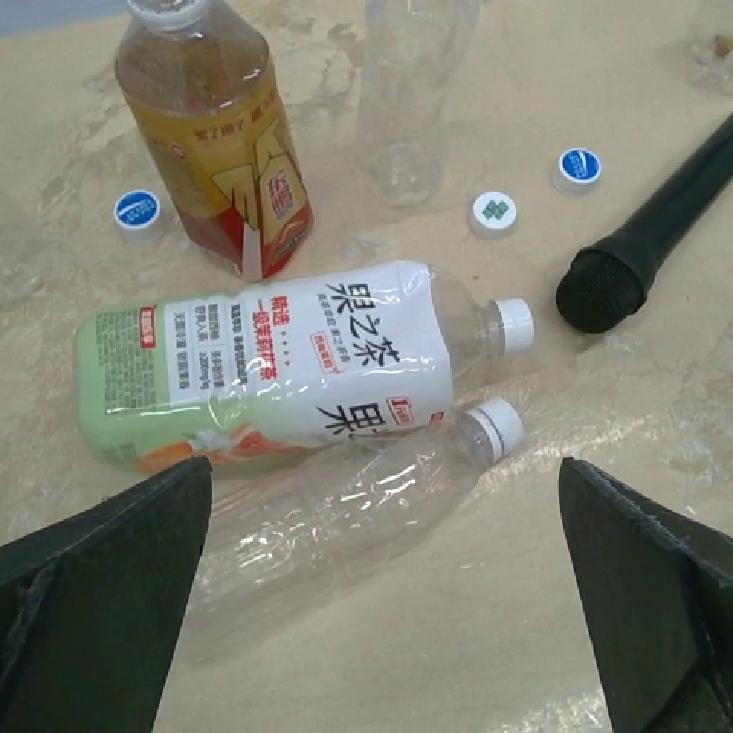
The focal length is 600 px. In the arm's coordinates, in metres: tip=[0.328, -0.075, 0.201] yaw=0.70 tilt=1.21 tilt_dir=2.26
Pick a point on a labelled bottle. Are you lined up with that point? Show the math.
Labelled bottle: at (194, 69)
Spot straight below the gripper: (387, 541)
Gap right in the picture: about -0.079 m
Gap up in the picture: about 0.167 m
Picture right, in the arm's axes = (cos(yaw), sin(yaw)) = (cos(0.70), sin(0.70)) = (0.765, 0.644)
Picture up, in the arm's axes = (-sin(yaw), cos(yaw)) = (-0.644, 0.765)
Move = gap right * picture right + gap up * picture up = -0.079 * (0.765, 0.644) + 0.167 * (-0.644, 0.765) = (-0.168, 0.077) m
New position = tip + move = (0.328, -0.075) + (-0.168, 0.077) = (0.160, 0.002) m
Length of the move = sqrt((-0.168)^2 + 0.077^2) = 0.185 m
Lined up (within 0.02 m)? 0.185 >= 0.02, so no
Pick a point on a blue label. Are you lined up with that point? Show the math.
Blue label: at (136, 209)
Spot straight below the gripper: (387, 541)
Gap right in the picture: about -0.159 m
Gap up in the picture: about 0.196 m
Picture right, in the arm's axes = (cos(yaw), sin(yaw)) = (cos(0.70), sin(0.70)) = (0.765, 0.644)
Picture up, in the arm's axes = (-sin(yaw), cos(yaw)) = (-0.644, 0.765)
Move = gap right * picture right + gap up * picture up = -0.159 * (0.765, 0.644) + 0.196 * (-0.644, 0.765) = (-0.248, 0.048) m
New position = tip + move = (0.328, -0.075) + (-0.248, 0.048) = (0.080, -0.027) m
Length of the move = sqrt((-0.248)^2 + 0.048^2) = 0.253 m
Lined up (within 0.02 m)? 0.253 >= 0.02, so no
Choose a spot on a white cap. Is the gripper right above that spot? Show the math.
White cap: at (495, 416)
Spot straight below the gripper: (387, 541)
Gap right in the picture: about 0.056 m
Gap up in the picture: about 0.062 m
Picture right, in the arm's axes = (cos(yaw), sin(yaw)) = (cos(0.70), sin(0.70)) = (0.765, 0.644)
Picture up, in the arm's axes = (-sin(yaw), cos(yaw)) = (-0.644, 0.765)
Move = gap right * picture right + gap up * picture up = 0.056 * (0.765, 0.644) + 0.062 * (-0.644, 0.765) = (0.003, 0.083) m
New position = tip + move = (0.328, -0.075) + (0.003, 0.083) = (0.331, 0.008) m
Length of the move = sqrt(0.003^2 + 0.083^2) = 0.083 m
Lined up (within 0.02 m)? 0.083 >= 0.02, so no
